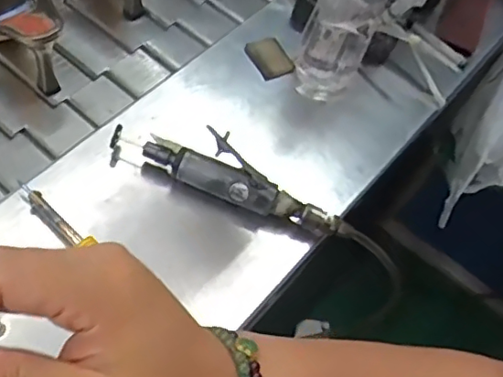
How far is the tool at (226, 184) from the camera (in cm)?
57.3
